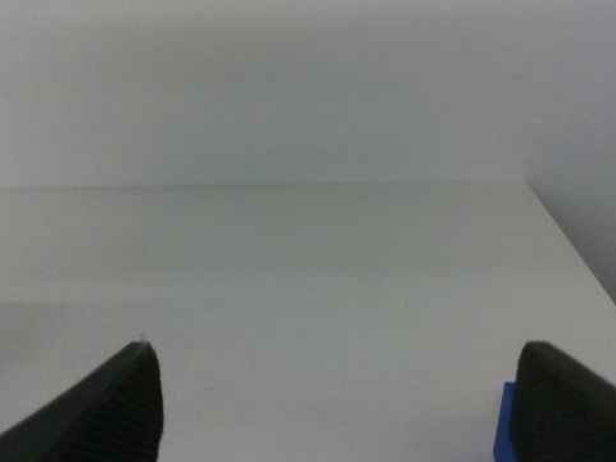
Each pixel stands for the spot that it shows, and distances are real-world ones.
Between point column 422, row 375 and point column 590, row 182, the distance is 15.4 inches.
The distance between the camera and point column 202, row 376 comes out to 14.9 inches.
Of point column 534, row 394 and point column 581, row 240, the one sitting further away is point column 581, row 240.
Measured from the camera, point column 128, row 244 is 21.4 inches away.
